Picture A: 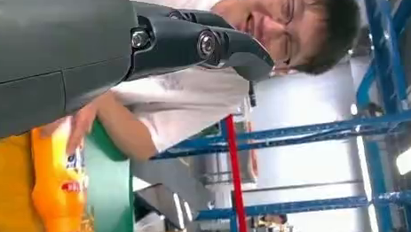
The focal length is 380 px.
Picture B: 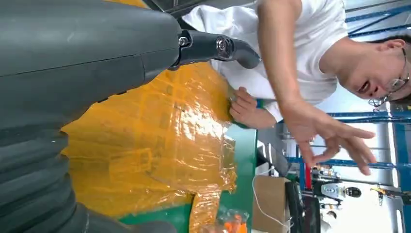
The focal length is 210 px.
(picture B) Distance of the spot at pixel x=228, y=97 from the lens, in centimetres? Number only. 64.5
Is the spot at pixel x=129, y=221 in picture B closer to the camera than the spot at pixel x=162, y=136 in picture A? Yes
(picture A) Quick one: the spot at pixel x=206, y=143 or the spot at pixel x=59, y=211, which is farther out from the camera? spot at pixel x=206, y=143
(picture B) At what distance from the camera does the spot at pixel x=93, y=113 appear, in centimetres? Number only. 24.6
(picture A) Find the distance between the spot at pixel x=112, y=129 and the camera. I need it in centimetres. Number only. 80.3
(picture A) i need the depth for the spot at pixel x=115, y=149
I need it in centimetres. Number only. 84.0
